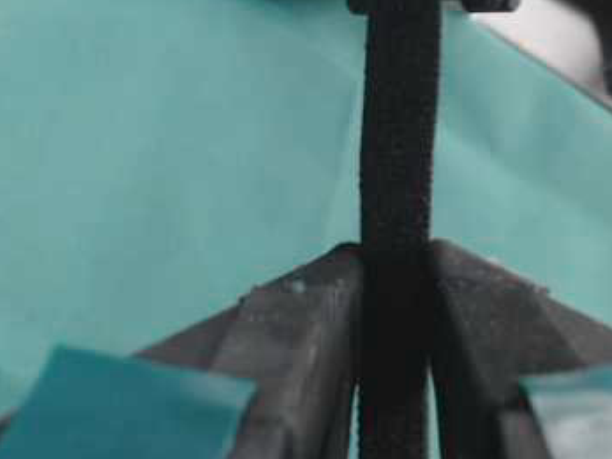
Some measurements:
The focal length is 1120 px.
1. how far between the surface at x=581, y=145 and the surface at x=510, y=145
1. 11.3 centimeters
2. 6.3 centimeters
2. 6.3 centimeters
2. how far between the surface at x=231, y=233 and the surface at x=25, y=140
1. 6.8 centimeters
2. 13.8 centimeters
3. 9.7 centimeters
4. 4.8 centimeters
3. 9.7 centimeters
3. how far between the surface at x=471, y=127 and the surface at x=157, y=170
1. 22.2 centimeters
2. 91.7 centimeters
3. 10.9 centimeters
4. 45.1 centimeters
1. 22.2 centimeters
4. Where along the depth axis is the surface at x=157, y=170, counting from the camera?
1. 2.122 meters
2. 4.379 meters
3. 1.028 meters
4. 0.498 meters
4. 0.498 meters
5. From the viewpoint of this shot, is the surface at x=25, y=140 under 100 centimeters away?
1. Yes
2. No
1. Yes
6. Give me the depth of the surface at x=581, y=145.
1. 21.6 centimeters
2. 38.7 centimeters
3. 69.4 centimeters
3. 69.4 centimeters
